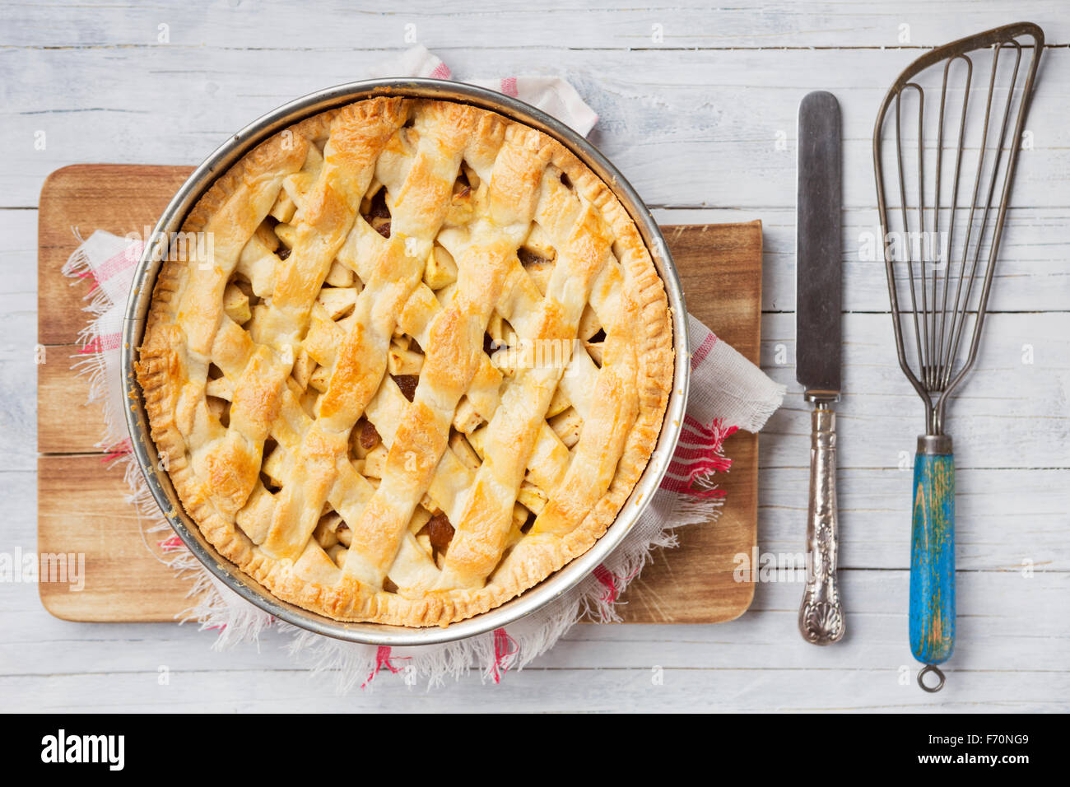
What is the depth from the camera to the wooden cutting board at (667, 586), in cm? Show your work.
Edges: (36, 364), (760, 364)
Physical span across the view ≈ 32.8 cm
Span in pixels = 760 − 36 = 724 px
Focal length ≈ 1530 px
Depth = focal length × physical span ÷ span in pixels = 1530 × 32.8 ÷ 724 = 69.3 cm
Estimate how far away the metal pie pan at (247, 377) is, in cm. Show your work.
Edges: (121, 367), (689, 367)
Physical span across the view ≈ 23.7 cm
Span in pixels = 689 − 121 = 568 px
Depth = focal length × physical span ÷ span in pixels = 1530 × 23.7 ÷ 568 = 63.8 cm
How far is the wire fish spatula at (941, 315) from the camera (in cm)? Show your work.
Edges: (1021, 20), (920, 685)
Physical span across the view ≈ 31.2 cm
Span in pixels = √((1021 − 920)² + (685 − 20)²) = 673 px
Depth = focal length × physical span ÷ span in pixels = 1530 × 31.2 ÷ 673 = 70.9 cm
